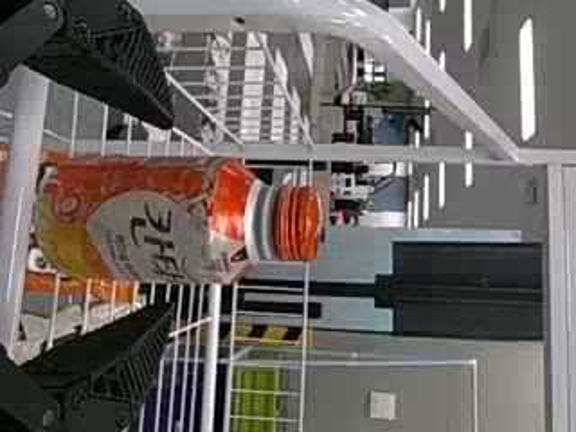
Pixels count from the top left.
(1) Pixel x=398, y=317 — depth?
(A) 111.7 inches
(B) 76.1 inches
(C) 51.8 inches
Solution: C
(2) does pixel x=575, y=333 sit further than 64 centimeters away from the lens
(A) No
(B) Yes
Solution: A
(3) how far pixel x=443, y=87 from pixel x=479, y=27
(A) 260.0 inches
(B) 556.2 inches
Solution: A
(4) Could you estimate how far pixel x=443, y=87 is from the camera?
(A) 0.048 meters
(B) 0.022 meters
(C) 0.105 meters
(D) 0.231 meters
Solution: D
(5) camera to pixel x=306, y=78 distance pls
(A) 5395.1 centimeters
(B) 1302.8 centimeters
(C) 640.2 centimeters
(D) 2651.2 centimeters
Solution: C
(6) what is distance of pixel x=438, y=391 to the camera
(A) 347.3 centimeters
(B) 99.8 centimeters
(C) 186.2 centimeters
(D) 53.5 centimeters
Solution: C
